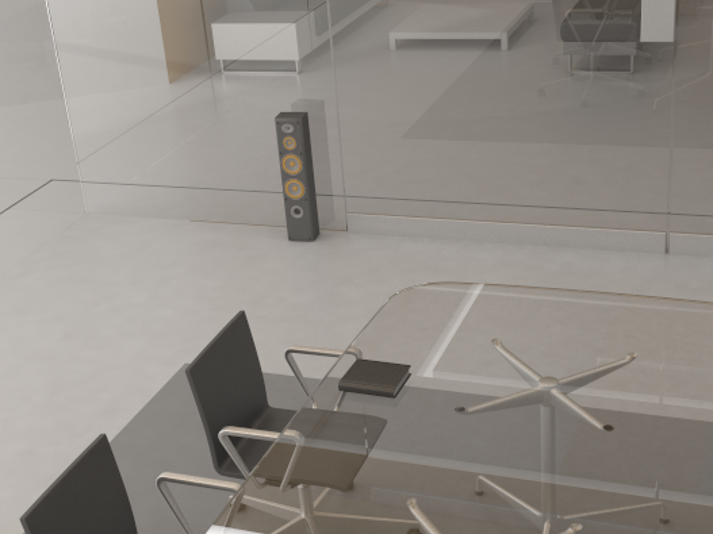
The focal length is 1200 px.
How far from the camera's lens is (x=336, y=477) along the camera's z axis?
3260 millimetres

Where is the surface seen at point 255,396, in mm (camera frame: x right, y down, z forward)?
(-350, 447, 4102)

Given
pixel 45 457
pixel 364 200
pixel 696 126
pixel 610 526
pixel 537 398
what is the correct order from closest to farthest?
1. pixel 610 526
2. pixel 537 398
3. pixel 45 457
4. pixel 696 126
5. pixel 364 200

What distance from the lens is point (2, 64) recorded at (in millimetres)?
6434

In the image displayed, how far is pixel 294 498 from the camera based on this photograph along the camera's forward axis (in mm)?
3188

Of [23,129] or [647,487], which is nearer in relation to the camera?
[647,487]

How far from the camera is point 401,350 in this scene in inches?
153

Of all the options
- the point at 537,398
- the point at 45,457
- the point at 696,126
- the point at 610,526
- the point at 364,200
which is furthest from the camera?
the point at 364,200

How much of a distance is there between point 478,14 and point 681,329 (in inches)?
100.0

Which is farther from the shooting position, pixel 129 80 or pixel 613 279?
pixel 129 80

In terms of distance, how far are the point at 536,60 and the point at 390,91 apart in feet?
2.55

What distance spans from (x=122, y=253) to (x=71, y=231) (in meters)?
0.54

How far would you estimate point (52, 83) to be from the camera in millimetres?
6877

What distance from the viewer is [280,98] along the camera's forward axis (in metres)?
6.51

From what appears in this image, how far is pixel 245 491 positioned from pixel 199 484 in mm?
246

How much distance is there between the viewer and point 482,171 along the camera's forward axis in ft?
20.6

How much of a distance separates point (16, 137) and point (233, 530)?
410cm

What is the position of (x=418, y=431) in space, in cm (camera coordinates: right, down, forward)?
(18, 47, 344)

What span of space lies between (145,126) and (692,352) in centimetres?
400

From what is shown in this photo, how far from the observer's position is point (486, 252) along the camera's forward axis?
6.30 meters

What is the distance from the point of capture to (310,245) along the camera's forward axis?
657 cm

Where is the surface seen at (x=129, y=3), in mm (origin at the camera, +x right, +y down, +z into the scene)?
(-1247, -1443, 6581)

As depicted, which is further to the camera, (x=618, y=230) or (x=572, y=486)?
(x=618, y=230)
